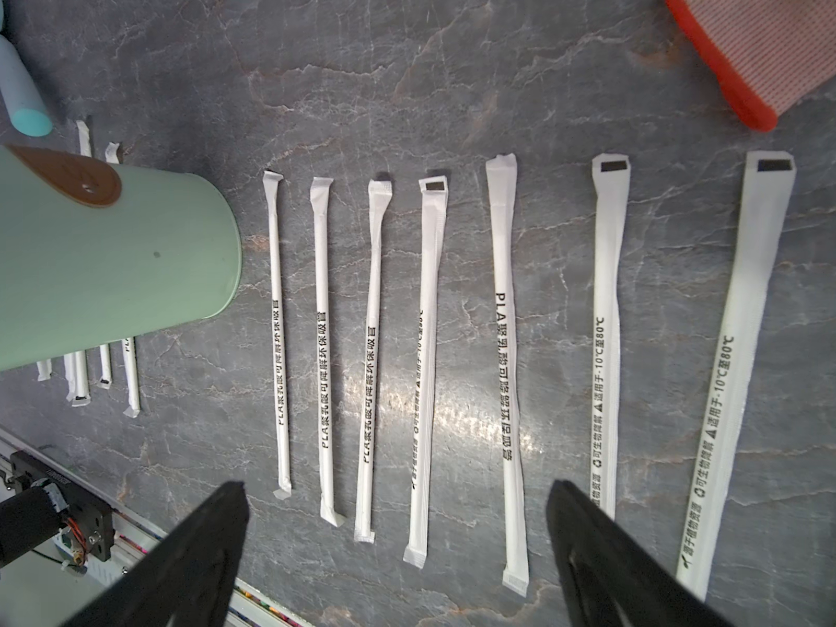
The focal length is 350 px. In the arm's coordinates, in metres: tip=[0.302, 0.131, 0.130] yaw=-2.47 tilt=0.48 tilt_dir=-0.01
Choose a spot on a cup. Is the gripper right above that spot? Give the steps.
Cup: at (51, 260)
Going straight down, the gripper lands at: (472, 366)
Offset right in the picture ≈ -0.174 m
Offset up in the picture ≈ 0.056 m
Picture right, in the arm's axes = (cos(yaw), sin(yaw)) = (cos(-2.47), sin(-2.47)) = (-0.783, -0.622)
Picture up, in the arm's axes = (-sin(yaw), cos(yaw)) = (0.622, -0.783)
Move = offset right × picture right + offset up × picture up = -0.174 × (-0.783, -0.622) + 0.056 × (0.622, -0.783) = (0.171, 0.064) m
New position = tip + move = (0.302, 0.131) + (0.171, 0.064) = (0.473, 0.195) m
Distance to move = √(0.171² + 0.064²) = 0.183 m
Lined up (within 0.02 m)? 0.183 ≥ 0.02, so no
